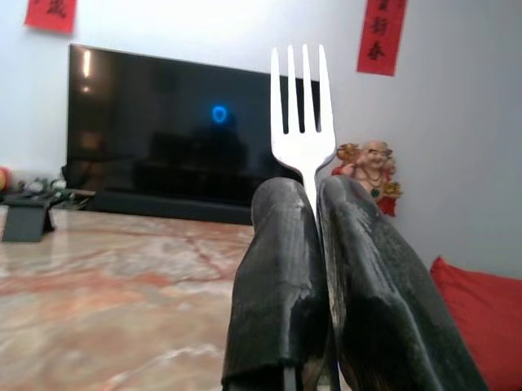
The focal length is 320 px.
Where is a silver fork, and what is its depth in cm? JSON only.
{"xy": [305, 151], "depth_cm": 11.7}
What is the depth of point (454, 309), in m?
0.841
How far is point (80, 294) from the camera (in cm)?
44.3
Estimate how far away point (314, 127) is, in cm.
12.9
